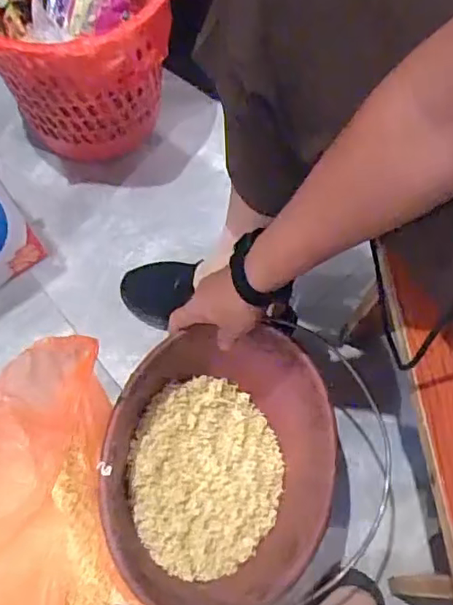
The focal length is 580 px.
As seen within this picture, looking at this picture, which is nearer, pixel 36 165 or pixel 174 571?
pixel 174 571

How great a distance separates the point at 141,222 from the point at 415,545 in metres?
0.559

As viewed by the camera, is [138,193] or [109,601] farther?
[138,193]

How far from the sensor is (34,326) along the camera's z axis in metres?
0.803

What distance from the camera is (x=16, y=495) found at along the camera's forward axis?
53.3 cm

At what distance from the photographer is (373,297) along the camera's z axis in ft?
2.123

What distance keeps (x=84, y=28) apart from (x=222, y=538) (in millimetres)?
626

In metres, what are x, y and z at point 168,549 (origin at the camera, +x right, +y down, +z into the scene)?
(-0.057, 0.246, 0.591)

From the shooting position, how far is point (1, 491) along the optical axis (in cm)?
52.9

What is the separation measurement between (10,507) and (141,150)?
581 mm

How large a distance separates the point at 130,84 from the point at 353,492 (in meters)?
0.591

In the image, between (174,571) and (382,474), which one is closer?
(174,571)

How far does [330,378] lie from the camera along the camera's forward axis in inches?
29.69

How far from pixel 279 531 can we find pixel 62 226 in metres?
0.515

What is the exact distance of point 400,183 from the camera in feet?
1.203

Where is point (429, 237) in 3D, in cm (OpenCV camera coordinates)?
(16.0, -5.1, 45.7)

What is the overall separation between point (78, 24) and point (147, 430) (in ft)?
1.733

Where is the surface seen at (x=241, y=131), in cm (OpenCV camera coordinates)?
(1.2, -14.2, 48.0)

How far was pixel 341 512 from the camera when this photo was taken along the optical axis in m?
0.722

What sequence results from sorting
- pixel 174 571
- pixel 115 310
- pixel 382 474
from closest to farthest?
pixel 174 571, pixel 382 474, pixel 115 310

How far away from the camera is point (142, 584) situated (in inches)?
20.39

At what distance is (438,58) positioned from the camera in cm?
31.3

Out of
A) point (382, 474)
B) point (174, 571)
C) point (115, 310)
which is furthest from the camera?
point (115, 310)
